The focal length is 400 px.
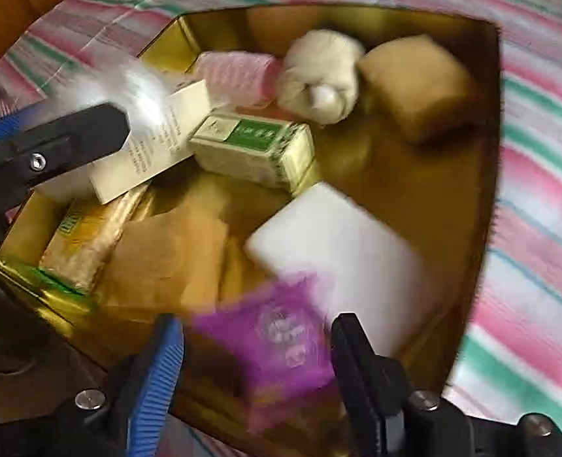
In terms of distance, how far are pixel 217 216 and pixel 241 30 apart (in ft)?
0.575

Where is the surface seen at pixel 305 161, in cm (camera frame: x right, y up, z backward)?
(1.6, 4.2, -25.1)

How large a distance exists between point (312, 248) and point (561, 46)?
285 millimetres

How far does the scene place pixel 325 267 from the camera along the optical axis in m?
0.196

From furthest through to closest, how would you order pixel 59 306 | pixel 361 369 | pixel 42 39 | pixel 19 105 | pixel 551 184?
pixel 42 39, pixel 19 105, pixel 59 306, pixel 551 184, pixel 361 369

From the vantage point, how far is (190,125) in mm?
263

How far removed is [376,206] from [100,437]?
197mm

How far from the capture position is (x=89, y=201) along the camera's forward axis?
0.873 ft

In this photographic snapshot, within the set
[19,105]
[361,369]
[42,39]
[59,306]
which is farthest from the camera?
[42,39]

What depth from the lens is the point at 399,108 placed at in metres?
0.225

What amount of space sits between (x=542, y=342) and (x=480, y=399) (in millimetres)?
44

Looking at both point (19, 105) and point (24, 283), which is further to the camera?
point (19, 105)

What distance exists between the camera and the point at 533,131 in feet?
0.748

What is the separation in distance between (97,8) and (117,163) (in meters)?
0.483

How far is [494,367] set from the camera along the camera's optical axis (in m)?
0.172

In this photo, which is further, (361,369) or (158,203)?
(158,203)

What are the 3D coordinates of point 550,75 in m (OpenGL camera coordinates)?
(0.213, 0.116, -0.246)

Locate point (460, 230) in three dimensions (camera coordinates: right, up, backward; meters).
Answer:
(0.101, -0.002, -0.210)

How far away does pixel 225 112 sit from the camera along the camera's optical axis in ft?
0.936

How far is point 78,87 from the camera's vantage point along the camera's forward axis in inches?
5.86

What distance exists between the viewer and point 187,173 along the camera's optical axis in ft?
0.935

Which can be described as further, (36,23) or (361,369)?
(36,23)

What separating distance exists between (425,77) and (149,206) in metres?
0.207
